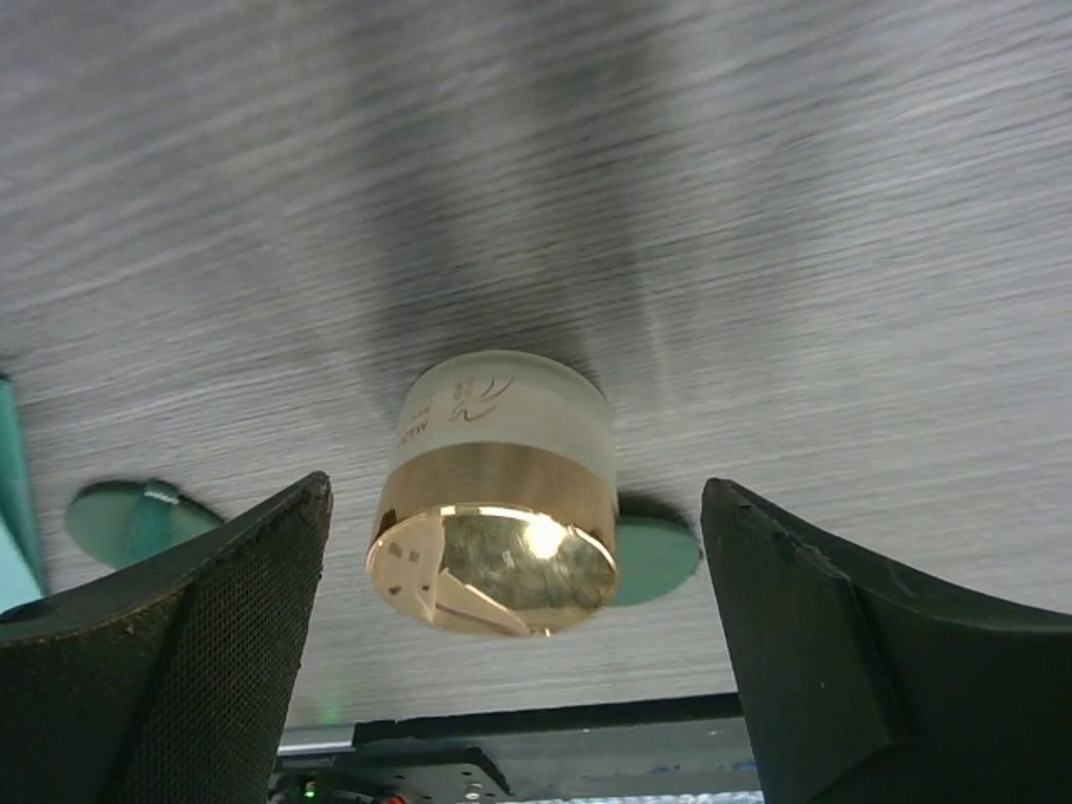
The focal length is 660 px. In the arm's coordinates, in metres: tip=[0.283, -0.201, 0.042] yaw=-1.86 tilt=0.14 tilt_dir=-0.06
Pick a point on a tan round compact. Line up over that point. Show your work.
Tan round compact: at (493, 540)
Spot straight below the gripper: (522, 486)
Error right in the picture ≈ -0.005 m
Error up in the picture ≈ 0.004 m
Picture right, in the arm's axes = (cos(yaw), sin(yaw)) = (cos(-1.86), sin(-1.86)) = (-0.285, -0.958)
Picture up, in the arm's axes = (-sin(yaw), cos(yaw)) = (0.958, -0.285)
Move = error right × picture right + error up × picture up = -0.005 × (-0.285, -0.958) + 0.004 × (0.958, -0.285) = (0.005, 0.004) m
Target = tip + move = (0.283, -0.201) + (0.005, 0.004) = (0.288, -0.197) m
Distance to move = √(0.005² + 0.004²) = 0.006 m
Lined up already (within 0.02 m)? 0.006 < 0.02, so yes
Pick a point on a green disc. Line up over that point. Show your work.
Green disc: at (657, 548)
Spot straight below the gripper: (522, 486)
Error right in the picture ≈ 0.040 m
Error up in the picture ≈ -0.051 m
Picture right, in the arm's axes = (cos(yaw), sin(yaw)) = (cos(-1.86), sin(-1.86)) = (-0.285, -0.958)
Picture up, in the arm's axes = (-sin(yaw), cos(yaw)) = (0.958, -0.285)
Move = error right × picture right + error up × picture up = 0.040 × (-0.285, -0.958) + (-0.051) × (0.958, -0.285) = (-0.060, -0.024) m
Target = tip + move = (0.283, -0.201) + (-0.060, -0.024) = (0.223, -0.225) m
Distance to move = √((-0.060)² + (-0.024)²) = 0.065 m
Lined up already (within 0.02 m)? 0.065 ≥ 0.02, so no
